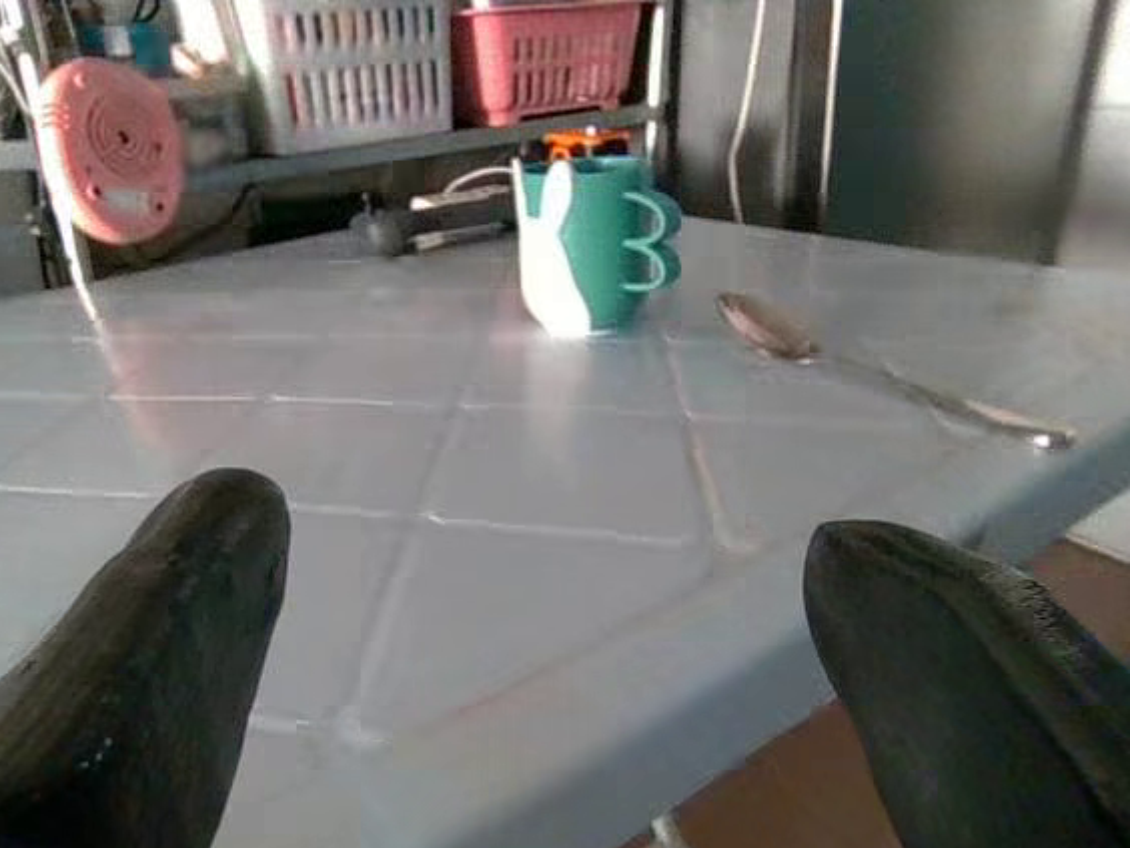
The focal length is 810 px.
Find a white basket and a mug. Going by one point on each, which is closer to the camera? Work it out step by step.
White basket: at (353, 71), depth ~ 83.8 cm
Mug: at (594, 225), depth ~ 45.1 cm
Comparison: 45.1 < 83.8
Closer: mug
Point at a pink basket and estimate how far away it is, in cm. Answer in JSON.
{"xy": [525, 61], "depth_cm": 93.6}
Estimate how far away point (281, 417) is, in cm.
41.1
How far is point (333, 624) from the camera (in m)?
0.251
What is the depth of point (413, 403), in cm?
41.2
